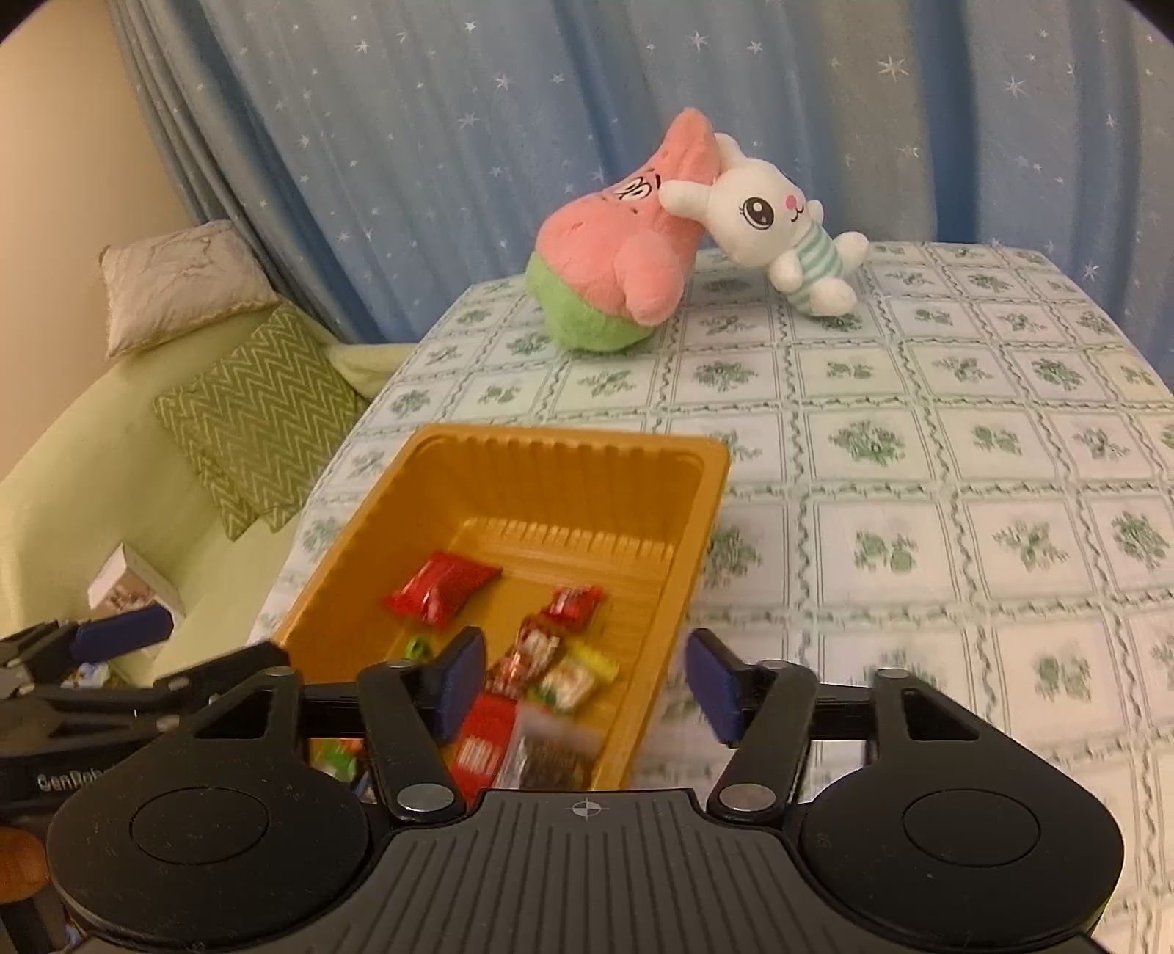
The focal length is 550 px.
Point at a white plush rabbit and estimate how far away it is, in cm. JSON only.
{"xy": [756, 213], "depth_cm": 39.0}
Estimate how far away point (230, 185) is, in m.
0.964
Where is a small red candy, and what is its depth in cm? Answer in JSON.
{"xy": [446, 581], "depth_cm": 32.1}
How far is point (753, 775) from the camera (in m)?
0.061
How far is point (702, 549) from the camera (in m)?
0.245
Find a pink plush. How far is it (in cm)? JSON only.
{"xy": [613, 249], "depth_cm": 40.8}
